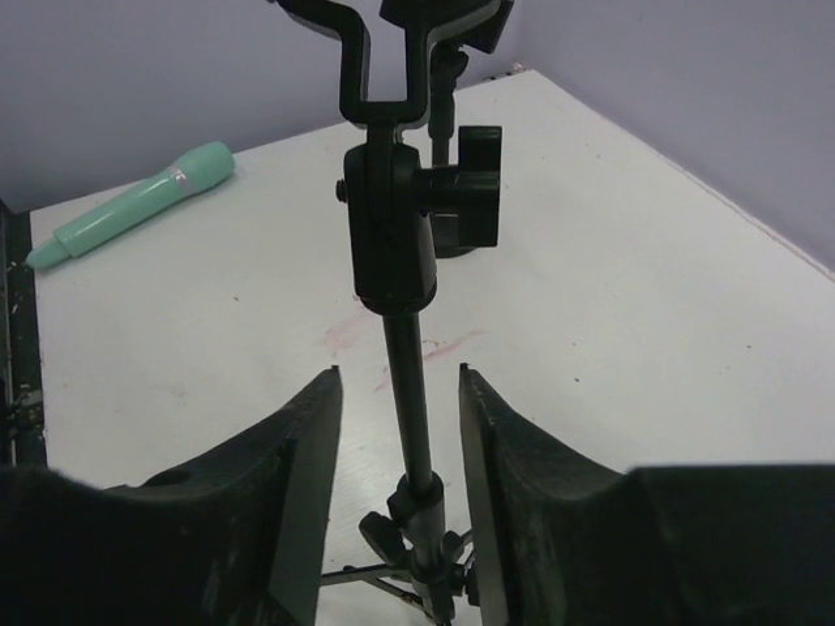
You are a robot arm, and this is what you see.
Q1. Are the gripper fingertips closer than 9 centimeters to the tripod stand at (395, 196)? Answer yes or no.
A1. yes

